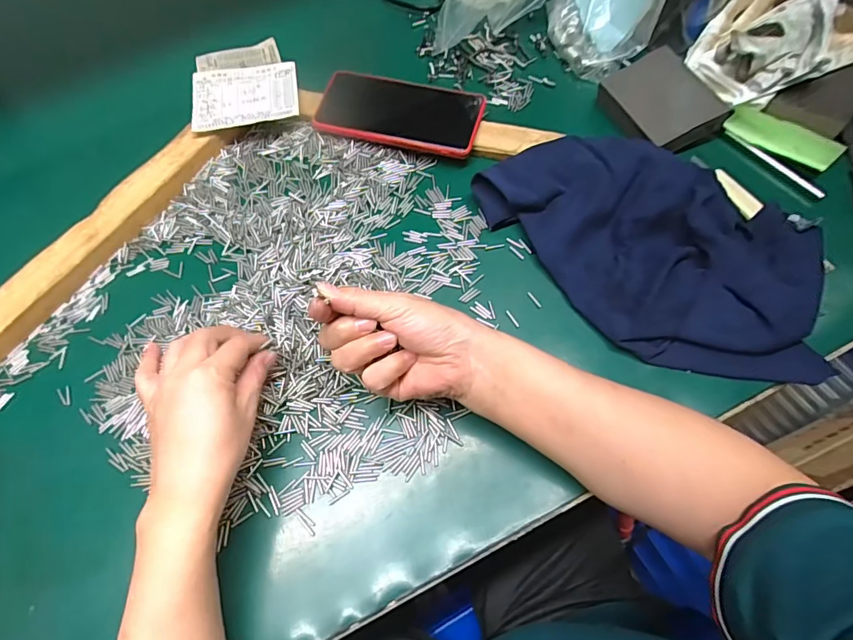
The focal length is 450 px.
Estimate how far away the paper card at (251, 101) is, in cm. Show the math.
Edges: (192, 103), (298, 91)
Real size ≈ 11.2 cm
Size in the image = sqrt((298 - 192)^2 + (103 - 91)^2) = 107 px
Distance = focal length * real size / size in the image = 450 * 11.2 / 107 = 47.1 cm
